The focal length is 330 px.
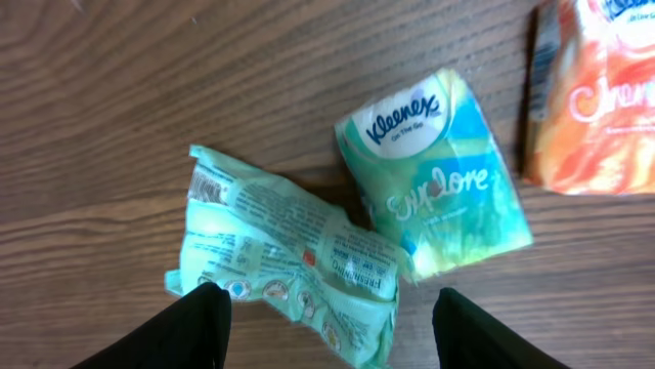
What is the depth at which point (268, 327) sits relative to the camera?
182mm

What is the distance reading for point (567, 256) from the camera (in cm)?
14.8

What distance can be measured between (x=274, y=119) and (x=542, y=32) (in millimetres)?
119

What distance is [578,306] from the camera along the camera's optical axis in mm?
151

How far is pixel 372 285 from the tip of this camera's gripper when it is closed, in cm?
3.1

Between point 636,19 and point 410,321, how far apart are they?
0.15 meters

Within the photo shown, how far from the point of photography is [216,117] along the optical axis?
170 millimetres

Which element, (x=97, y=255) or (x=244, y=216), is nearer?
(x=244, y=216)

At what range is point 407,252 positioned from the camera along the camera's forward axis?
131 mm

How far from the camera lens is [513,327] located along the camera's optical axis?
0.517ft

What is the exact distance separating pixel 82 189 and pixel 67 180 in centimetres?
1.1

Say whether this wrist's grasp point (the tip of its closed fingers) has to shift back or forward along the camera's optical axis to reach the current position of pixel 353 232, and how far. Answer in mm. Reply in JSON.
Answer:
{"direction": "forward", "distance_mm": 32}

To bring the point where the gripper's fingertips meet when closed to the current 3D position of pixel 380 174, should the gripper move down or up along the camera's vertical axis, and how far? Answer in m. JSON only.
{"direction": "up", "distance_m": 0.038}

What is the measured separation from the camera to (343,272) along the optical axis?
0.407ft

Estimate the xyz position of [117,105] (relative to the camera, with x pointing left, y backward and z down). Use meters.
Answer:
(0.115, -0.179, -0.044)

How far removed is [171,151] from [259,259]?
0.258 feet

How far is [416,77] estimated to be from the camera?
14.9 centimetres

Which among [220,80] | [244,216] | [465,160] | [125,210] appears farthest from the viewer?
[125,210]

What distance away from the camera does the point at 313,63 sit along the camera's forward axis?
0.16m

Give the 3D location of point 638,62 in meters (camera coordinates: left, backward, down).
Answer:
(-0.103, -0.110, -0.041)

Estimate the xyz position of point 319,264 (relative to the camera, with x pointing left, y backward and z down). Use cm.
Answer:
(0.3, -12.7, 3.0)

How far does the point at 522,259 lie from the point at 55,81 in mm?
261

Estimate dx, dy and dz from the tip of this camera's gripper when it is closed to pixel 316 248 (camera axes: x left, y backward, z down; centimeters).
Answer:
(0.4, -3.2, -1.0)

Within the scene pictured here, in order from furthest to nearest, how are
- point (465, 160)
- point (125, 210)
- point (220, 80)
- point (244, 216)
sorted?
1. point (125, 210)
2. point (220, 80)
3. point (244, 216)
4. point (465, 160)

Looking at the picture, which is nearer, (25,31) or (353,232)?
(353,232)

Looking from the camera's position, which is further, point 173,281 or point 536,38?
point 173,281

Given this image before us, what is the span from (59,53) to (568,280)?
0.28 m
